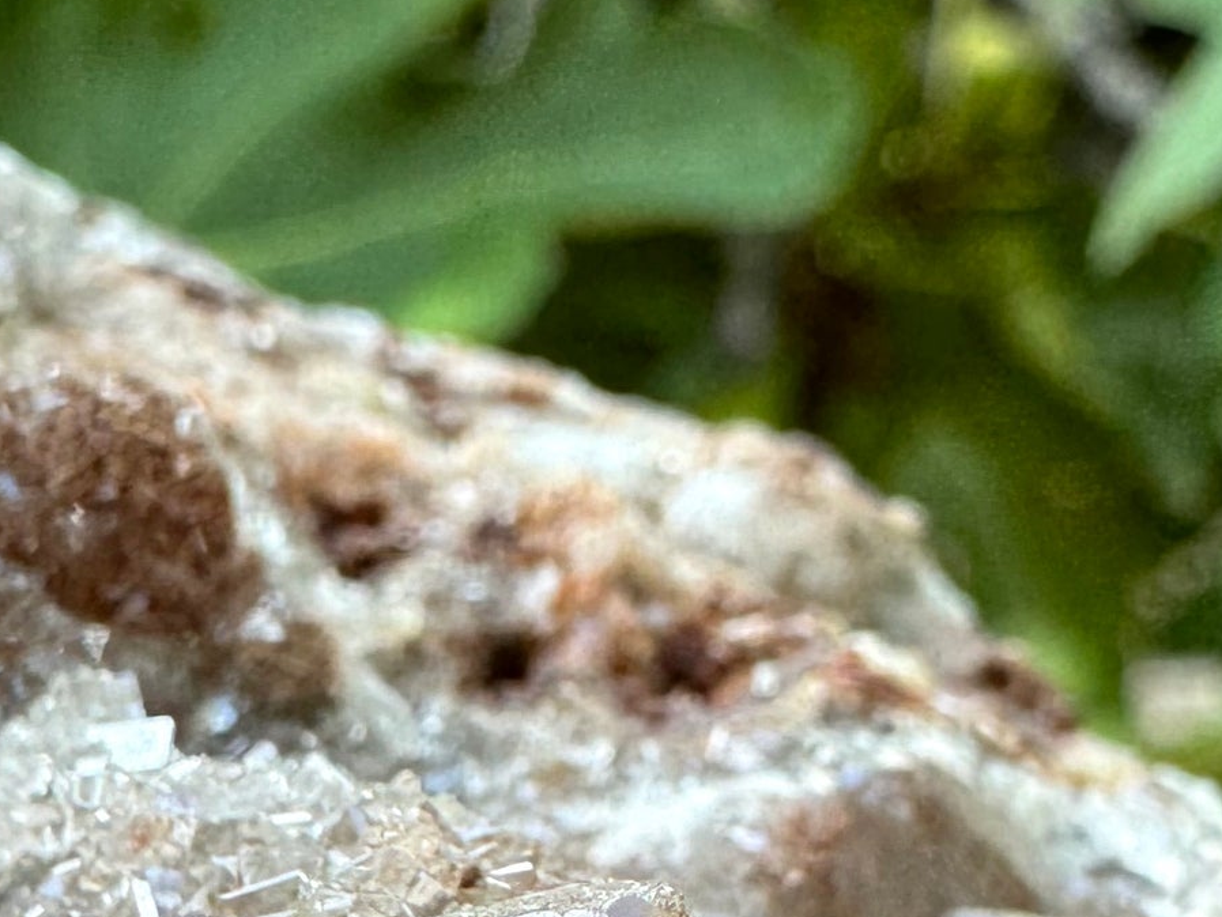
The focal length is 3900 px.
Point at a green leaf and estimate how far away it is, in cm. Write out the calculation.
Pixel: (554, 147)
Edges: (208, 226), (851, 85)
Apparent size = √((851 - 208)² + (226 - 85)²) = 658 px
Physical size ≈ 8.8 cm
Distance = focal length × physical size / apparent size = 3900 × 8.8 / 658 = 52.2 cm
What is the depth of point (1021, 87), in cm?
61.8
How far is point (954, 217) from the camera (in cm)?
60.2
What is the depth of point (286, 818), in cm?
25.7
